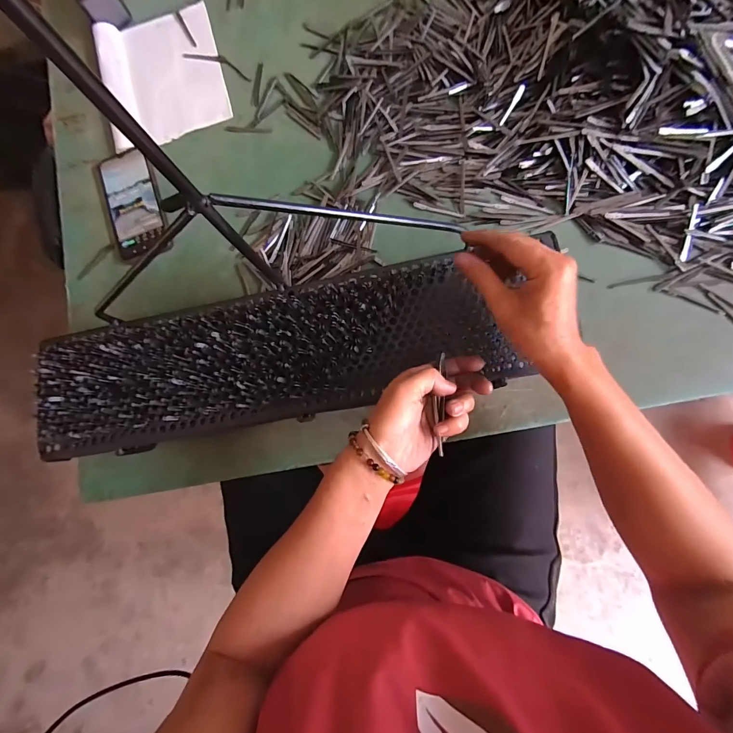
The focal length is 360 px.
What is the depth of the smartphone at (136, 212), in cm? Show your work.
Edges: (116, 155), (143, 255)
Actual size parallel to the image plane ≈ 14.6 cm
Size in pixels = √((143 − 116)² + (255 − 155)²) = 104 px
Depth = focal length × actual size ÷ size in pixels = 360 × 14.6 ÷ 104 = 50.5 cm
